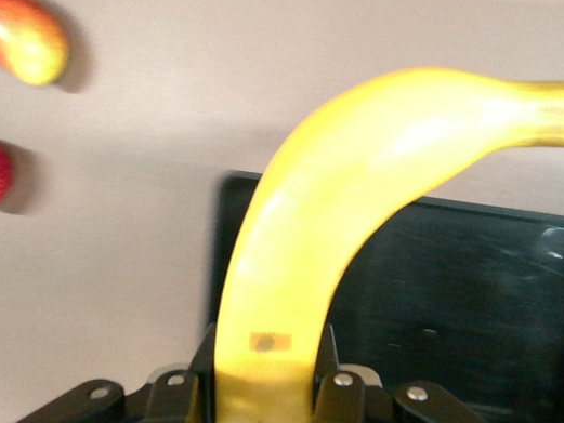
Operator: Is the surface at x=350, y=21 nearer than 50 cm to the camera or not?
Robot: Yep
Operator: From the camera's point of view, which is nearer: the surface at x=382, y=69 or the banana at x=346, y=220?
Robot: banana at x=346, y=220
Operator: What's the camera's distance to the black box at x=509, y=295? Answer in cm. Just the number.
Robot: 32.5
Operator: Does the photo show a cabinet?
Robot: Nope
